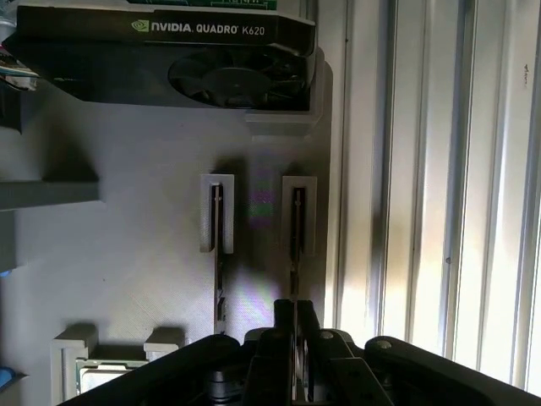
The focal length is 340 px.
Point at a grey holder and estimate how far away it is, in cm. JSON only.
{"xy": [205, 222], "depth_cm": 14.6}
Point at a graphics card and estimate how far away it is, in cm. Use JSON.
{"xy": [170, 51], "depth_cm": 9.5}
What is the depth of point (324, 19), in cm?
16.4
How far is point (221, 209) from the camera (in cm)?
14.7
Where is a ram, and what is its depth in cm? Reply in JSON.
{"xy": [297, 222], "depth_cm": 14.6}
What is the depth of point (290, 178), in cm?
14.5
